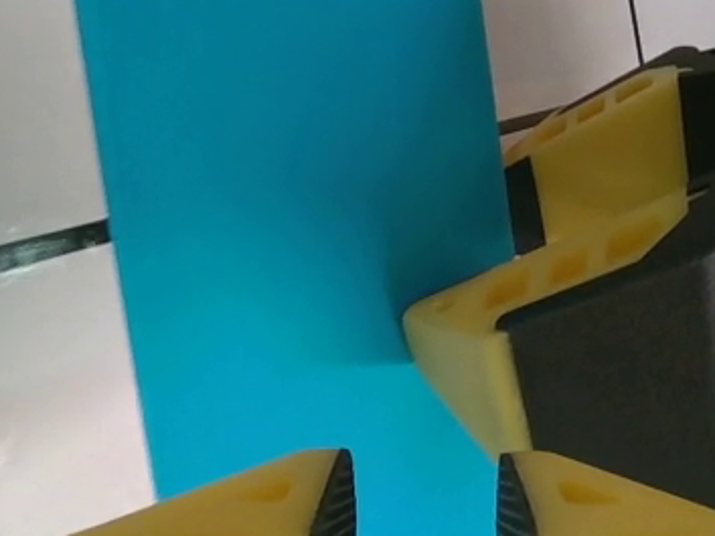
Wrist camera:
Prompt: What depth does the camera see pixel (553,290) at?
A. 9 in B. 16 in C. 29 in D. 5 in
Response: D.

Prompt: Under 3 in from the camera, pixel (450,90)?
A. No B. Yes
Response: A.

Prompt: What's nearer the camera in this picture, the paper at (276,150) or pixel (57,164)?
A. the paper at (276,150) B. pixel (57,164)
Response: B.

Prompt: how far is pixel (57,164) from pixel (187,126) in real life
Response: 1 in

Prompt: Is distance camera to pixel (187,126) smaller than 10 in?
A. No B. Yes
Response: B.

